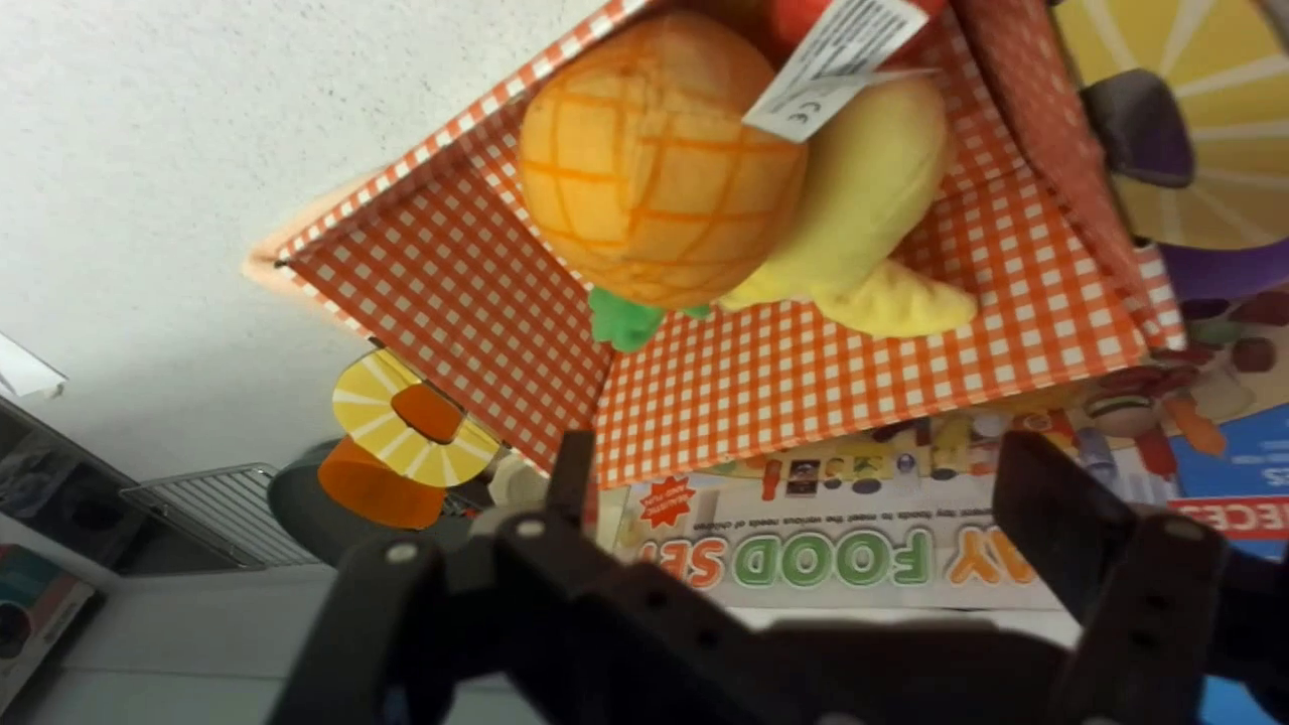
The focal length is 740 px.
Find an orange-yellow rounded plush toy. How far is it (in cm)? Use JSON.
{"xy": [660, 184], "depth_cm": 19.5}
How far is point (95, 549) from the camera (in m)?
1.011
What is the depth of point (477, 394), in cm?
34.3
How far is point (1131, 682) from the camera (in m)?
0.076
